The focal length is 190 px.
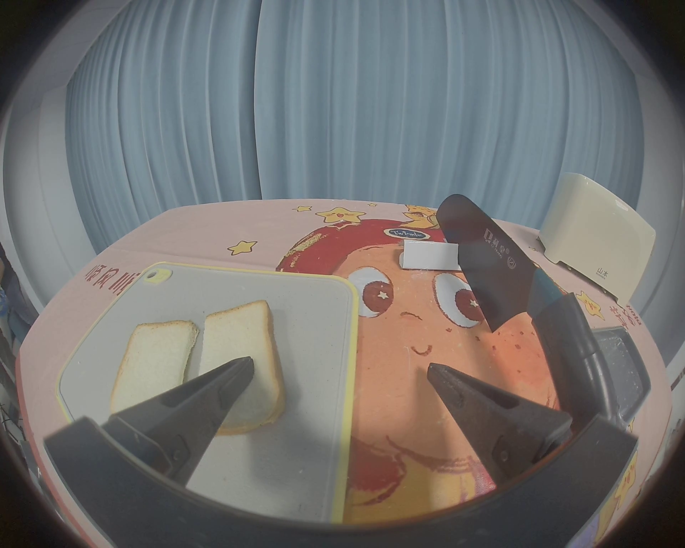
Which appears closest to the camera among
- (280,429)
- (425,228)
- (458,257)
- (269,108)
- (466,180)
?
(280,429)

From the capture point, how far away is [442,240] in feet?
0.783

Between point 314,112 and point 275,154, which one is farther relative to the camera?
point 275,154

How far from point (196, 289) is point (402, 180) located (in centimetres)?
86.4

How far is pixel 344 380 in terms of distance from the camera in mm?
91

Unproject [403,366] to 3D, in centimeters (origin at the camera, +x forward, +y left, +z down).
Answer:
(10.0, -3.6, 5.5)

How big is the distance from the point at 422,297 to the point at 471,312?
0.044m

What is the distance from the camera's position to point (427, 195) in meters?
0.789

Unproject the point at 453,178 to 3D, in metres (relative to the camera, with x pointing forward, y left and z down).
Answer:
(0.749, -0.534, -0.459)

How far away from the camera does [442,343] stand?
112 millimetres

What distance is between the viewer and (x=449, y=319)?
0.417ft

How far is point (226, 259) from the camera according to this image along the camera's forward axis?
0.618 feet

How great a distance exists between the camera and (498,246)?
0.351 ft

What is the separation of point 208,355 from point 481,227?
20.9cm

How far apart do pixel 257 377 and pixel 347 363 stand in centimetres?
4.9

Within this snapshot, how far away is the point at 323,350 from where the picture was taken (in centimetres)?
10.5

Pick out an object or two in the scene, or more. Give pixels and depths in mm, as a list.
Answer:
- bread [245,350]: 92 mm

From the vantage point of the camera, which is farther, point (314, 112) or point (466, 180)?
point (466, 180)
